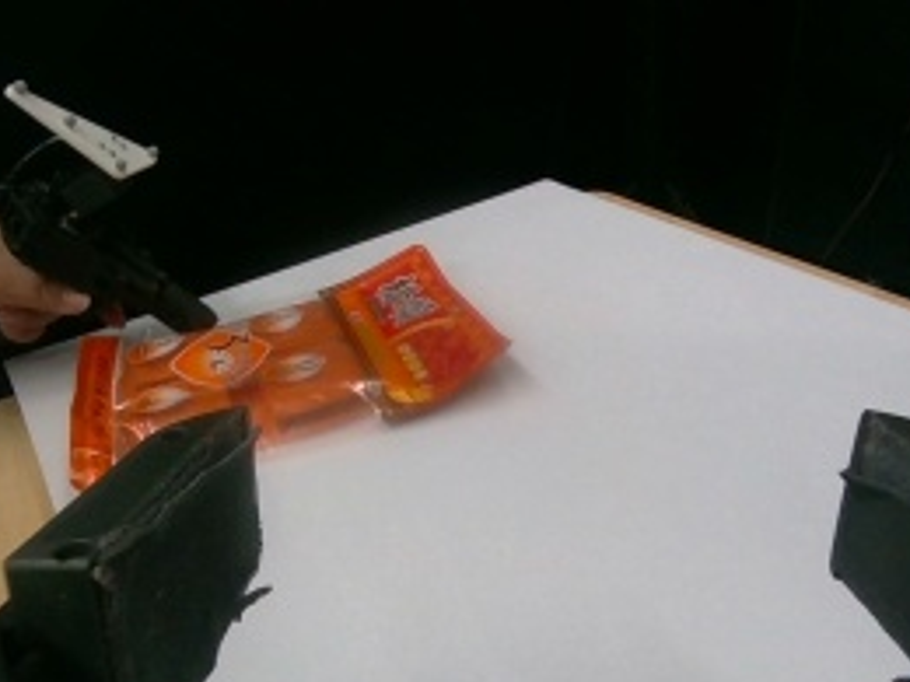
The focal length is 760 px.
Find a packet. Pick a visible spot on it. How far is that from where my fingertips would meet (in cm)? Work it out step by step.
Where the fingertips would meet: pixel (530, 463), depth ≈ 11.2 cm
Packet: pixel (376, 347), depth ≈ 48.9 cm
Forward = object depth - fingertip depth = 48.9 - 11.2 = 37.7 cm
Right of the fingertips ≈ -6.9 cm
Down from the fingertips ≈ -5.2 cm
Distance = sqrt(forward^2 + right^2 + down^2) = sqrt(37.7^2 + (-6.9)^2 + (-5.2)^2) = 38.7 cm
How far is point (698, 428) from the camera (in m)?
0.411
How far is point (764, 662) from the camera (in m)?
0.290
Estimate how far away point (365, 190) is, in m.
1.381
